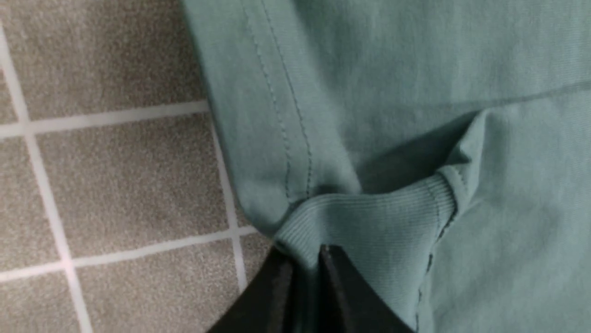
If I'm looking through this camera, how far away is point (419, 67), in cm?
The depth is 13.0 centimeters.
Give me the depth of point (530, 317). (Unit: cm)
Looks like 16.6 centimeters.
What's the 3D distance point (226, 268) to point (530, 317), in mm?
They're about 123 millimeters apart.
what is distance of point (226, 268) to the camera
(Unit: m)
Looks like 0.133 meters.
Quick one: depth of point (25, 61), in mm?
Approximately 105 millimeters.
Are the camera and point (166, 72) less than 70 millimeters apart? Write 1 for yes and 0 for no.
0
